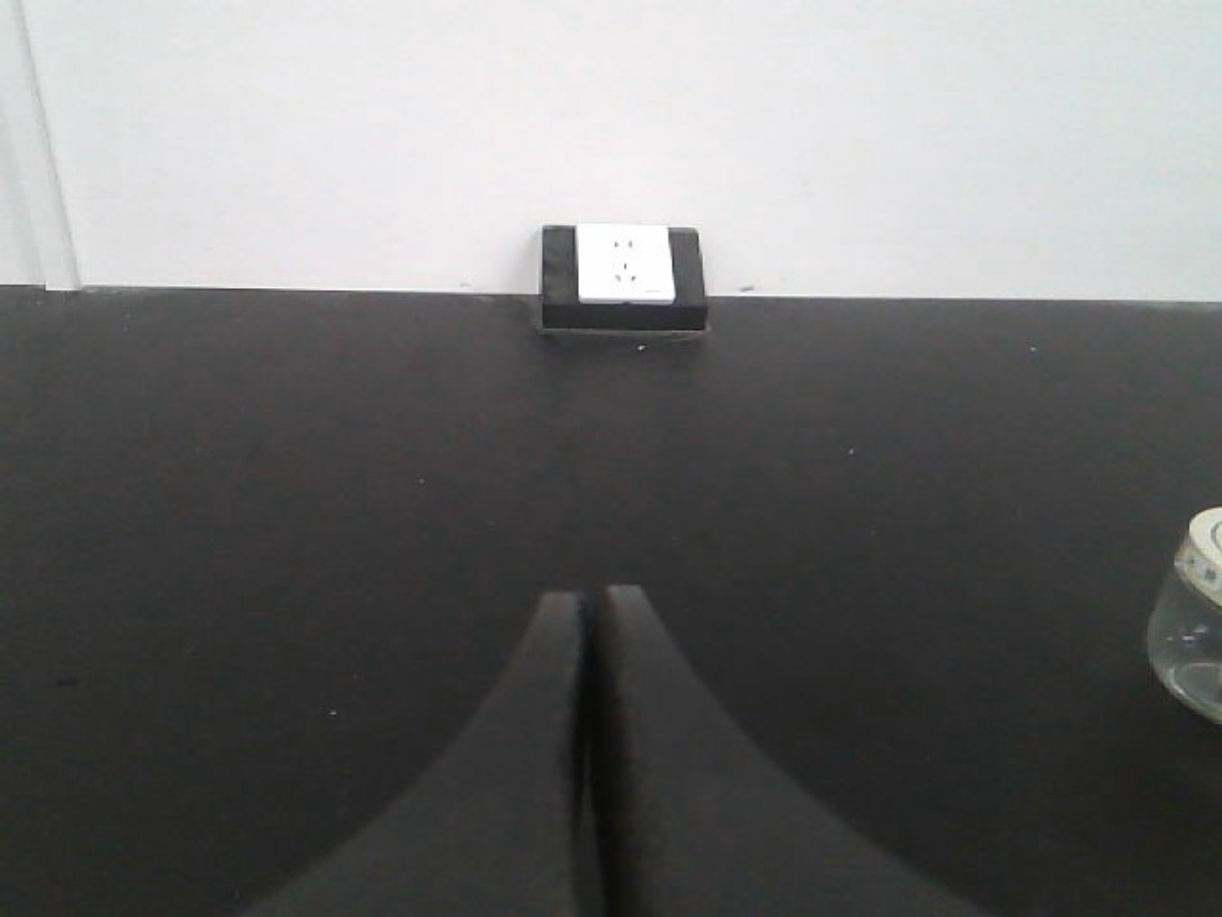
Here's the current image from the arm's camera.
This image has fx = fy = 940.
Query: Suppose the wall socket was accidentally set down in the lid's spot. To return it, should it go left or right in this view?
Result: left
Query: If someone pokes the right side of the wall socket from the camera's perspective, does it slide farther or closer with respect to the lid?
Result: farther
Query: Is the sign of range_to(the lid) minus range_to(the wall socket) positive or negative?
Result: negative
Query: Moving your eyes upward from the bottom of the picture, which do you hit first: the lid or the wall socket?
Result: the lid
